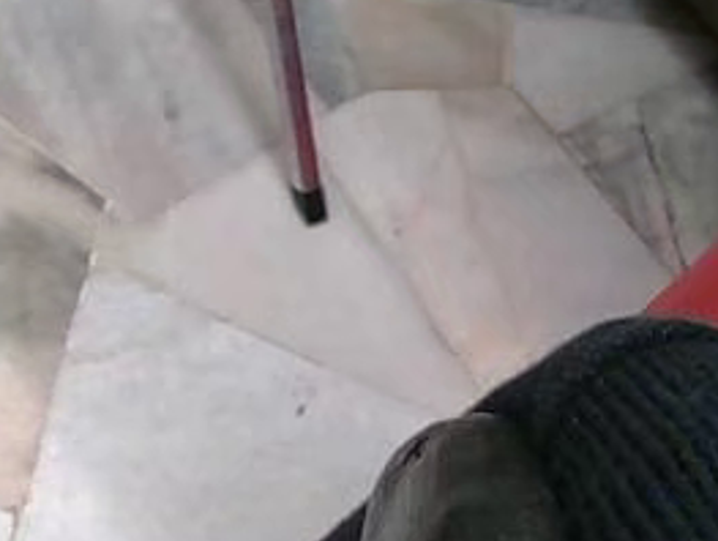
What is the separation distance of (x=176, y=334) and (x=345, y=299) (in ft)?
0.490

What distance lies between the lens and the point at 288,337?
3.080 ft

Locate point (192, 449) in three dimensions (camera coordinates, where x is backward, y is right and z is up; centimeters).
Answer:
(-86.9, -12.9, -14.1)

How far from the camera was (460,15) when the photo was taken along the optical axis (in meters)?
1.185

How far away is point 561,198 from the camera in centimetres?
108.8

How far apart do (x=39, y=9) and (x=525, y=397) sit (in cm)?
103.3

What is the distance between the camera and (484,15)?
1192 millimetres

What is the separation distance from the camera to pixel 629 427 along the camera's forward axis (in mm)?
76

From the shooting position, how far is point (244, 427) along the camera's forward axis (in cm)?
88.8

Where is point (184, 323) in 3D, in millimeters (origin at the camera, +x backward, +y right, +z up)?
(-923, -141, -45)

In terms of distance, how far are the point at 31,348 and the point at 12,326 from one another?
0.024m

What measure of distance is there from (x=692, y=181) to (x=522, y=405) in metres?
1.109

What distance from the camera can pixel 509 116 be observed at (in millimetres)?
1128

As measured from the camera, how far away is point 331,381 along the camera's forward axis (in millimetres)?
927

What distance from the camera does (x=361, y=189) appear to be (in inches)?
40.76

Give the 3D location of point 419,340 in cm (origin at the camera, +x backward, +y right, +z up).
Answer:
(-96.7, 5.4, -6.2)

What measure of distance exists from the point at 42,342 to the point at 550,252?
46.4 cm

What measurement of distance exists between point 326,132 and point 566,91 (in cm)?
27.5
